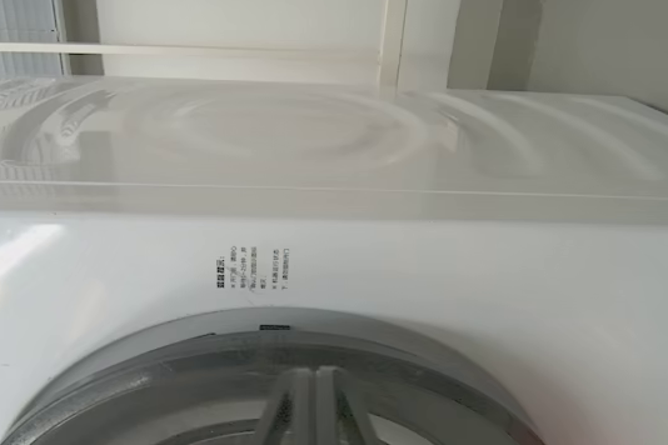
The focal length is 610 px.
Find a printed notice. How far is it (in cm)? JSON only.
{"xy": [254, 265], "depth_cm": 36.5}
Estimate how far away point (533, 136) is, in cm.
51.7
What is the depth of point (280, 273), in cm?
36.7
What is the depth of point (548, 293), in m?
0.381
